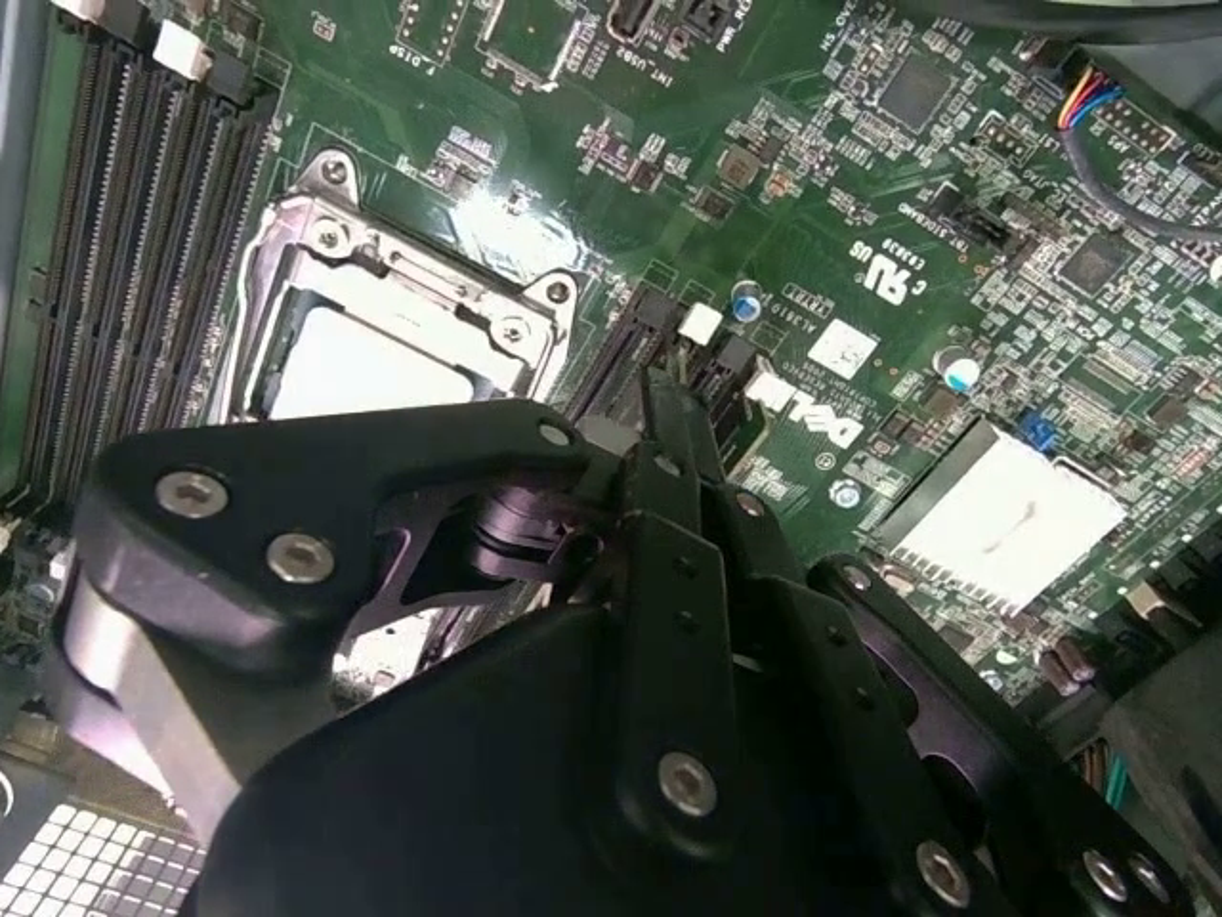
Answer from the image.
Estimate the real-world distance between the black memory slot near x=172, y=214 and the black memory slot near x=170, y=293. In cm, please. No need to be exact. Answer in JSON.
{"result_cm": 2}
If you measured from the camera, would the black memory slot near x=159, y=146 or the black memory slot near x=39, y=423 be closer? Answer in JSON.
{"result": "black memory slot near x=159, y=146"}
